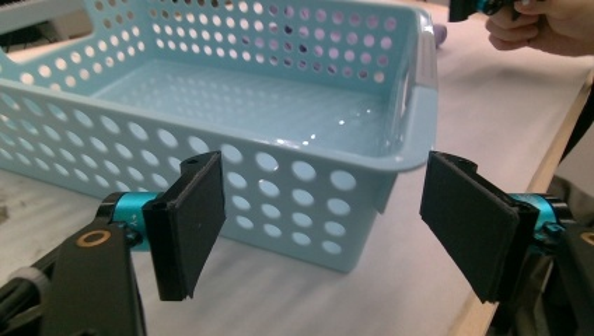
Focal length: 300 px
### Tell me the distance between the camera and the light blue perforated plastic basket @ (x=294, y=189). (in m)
0.122

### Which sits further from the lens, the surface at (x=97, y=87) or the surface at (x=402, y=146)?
surface at (x=97, y=87)

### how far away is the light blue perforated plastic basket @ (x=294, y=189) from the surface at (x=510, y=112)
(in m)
0.289

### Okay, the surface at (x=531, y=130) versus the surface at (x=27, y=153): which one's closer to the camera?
surface at (x=27, y=153)

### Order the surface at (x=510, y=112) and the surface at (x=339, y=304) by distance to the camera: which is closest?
surface at (x=339, y=304)

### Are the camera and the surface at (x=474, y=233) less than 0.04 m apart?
No

